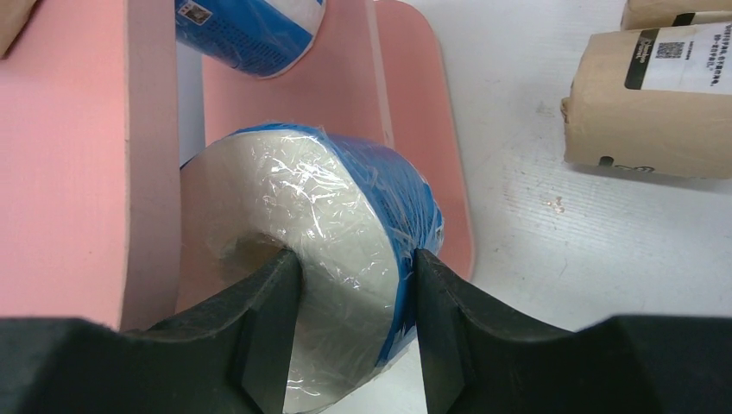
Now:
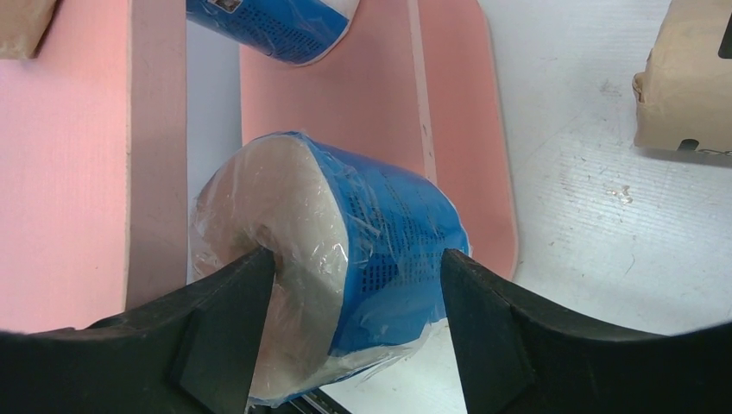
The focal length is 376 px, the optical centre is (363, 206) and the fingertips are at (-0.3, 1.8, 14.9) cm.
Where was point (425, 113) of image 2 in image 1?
[388, 125]
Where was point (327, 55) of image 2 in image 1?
[292, 68]
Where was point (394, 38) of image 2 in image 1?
[355, 55]
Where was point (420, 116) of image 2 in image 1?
[383, 127]
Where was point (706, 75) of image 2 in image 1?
[615, 102]
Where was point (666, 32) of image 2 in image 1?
[585, 64]
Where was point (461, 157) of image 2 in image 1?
[418, 168]
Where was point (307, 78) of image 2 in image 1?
[273, 90]
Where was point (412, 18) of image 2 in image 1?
[370, 38]
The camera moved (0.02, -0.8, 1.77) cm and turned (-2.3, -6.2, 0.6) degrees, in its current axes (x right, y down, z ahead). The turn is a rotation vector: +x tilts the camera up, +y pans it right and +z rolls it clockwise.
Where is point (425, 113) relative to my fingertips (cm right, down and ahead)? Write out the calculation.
In image 1: (388, 125)
Lens distortion: small
Corrected for the turn = (388, 125) rotated by (2.3, 6.2, -0.6) degrees = (429, 107)
Disparity in y = 107 - 113 = -6 px, too small to triangulate
Depth ≈ 24.1 cm
Right of the camera = (x - centre x) * depth / focal length = (425 - 363) * 24.1 / 376 = 4.0 cm
Down from the camera = (y - centre y) * depth / focal length = (113 - 206) * 24.1 / 376 = -6.0 cm
From the fingertips = (right, down, depth) - fingertips = (4.0, -6.0, 24.1) - (-0.3, 1.8, 14.9) = (4.3, -7.8, 9.2) cm
Between the fingers? no
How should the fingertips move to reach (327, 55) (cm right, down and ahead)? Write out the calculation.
In image 1: (292, 68)
Lens distortion: small
Corrected for the turn = (292, 68) rotated by (2.3, 6.2, -0.6) degrees = (331, 53)
Disparity in x = 331 - 327 = 4 px, too small to triangulate
Depth ≈ 28.3 cm
Right of the camera = (x - centre x) * depth / focal length = (327 - 363) * 28.3 / 376 = -2.7 cm
Down from the camera = (y - centre y) * depth / focal length = (55 - 206) * 28.3 / 376 = -11.4 cm
From the fingertips = (right, down, depth) - fingertips = (-2.7, -11.4, 28.3) - (-0.3, 1.8, 14.9) = (-2.4, -13.2, 13.4) cm
Between the fingers? no
